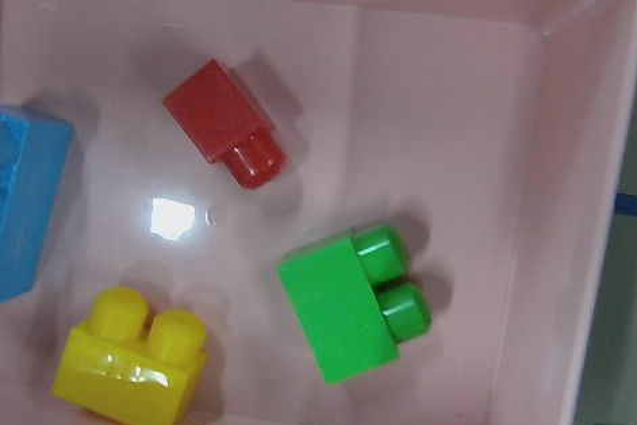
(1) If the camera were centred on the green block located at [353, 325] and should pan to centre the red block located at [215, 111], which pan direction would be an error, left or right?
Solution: Right
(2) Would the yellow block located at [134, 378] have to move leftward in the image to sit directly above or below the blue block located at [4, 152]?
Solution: Yes
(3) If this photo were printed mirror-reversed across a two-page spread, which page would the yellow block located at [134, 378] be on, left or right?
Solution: Right
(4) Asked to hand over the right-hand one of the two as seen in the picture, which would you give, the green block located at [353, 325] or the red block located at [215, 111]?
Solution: The green block
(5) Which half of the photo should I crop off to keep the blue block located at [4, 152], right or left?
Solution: Right
